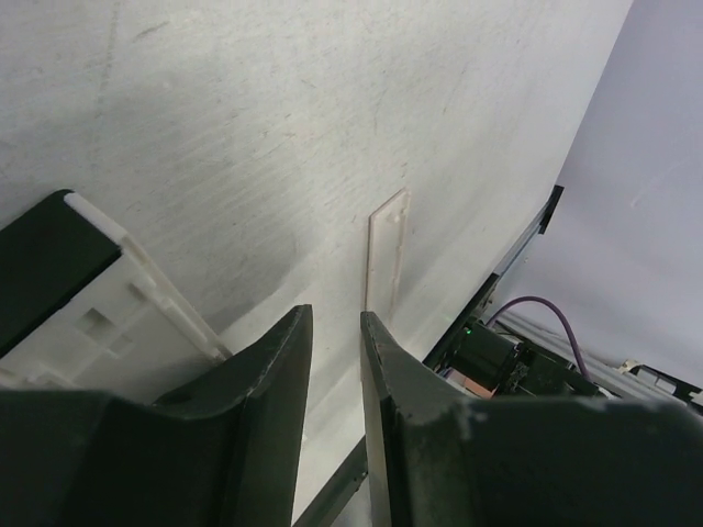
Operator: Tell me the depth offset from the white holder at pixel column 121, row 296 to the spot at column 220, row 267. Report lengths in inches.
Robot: 2.0
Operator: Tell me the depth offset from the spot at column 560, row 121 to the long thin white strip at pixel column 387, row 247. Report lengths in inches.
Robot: -8.4
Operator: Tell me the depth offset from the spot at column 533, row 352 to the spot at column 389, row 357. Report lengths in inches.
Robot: -14.3
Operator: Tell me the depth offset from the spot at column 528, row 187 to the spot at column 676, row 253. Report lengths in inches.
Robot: 5.2
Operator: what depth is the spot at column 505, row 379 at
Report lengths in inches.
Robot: 18.3
